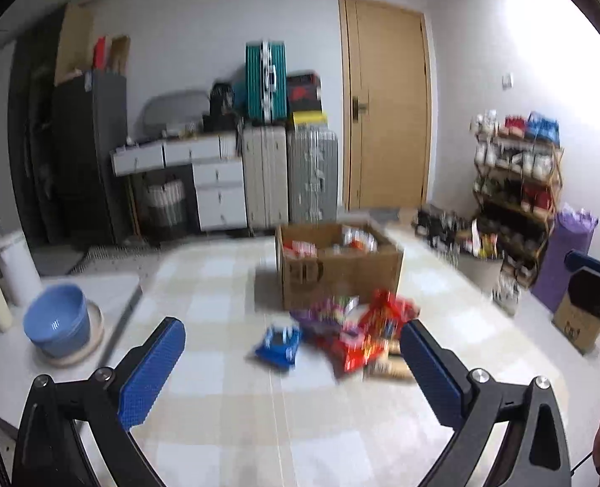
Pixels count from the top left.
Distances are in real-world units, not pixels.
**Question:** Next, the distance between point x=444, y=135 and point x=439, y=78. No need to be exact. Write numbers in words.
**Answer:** eighty-three centimetres

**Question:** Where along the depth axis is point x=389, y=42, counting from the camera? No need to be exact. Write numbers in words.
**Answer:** two hundred thirty-seven centimetres

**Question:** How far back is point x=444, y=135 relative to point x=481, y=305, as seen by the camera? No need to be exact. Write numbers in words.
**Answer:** two hundred twenty-three centimetres

